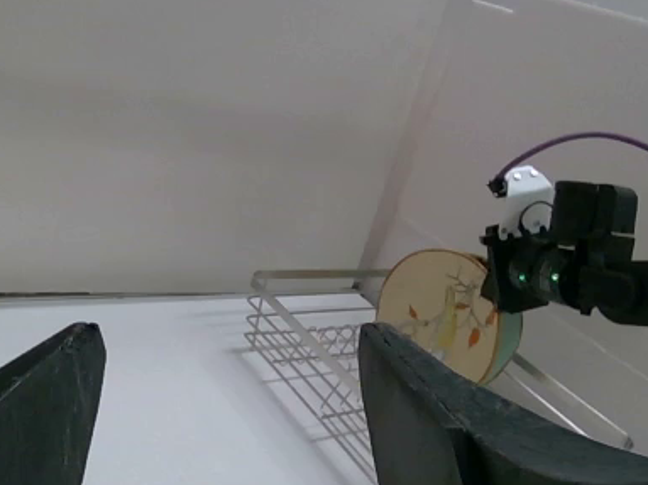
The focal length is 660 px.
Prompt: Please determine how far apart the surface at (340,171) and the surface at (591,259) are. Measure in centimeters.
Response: Close to 51.3 centimeters.

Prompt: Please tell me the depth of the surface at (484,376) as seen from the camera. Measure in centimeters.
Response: Around 83.6 centimeters.

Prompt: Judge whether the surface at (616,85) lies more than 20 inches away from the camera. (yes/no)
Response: Yes.

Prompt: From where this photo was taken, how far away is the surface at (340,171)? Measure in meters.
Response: 1.088 meters or so.

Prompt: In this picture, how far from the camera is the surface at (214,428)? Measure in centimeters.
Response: Roughly 71.4 centimeters from the viewpoint.

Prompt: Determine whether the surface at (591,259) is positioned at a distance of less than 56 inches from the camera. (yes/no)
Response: Yes.

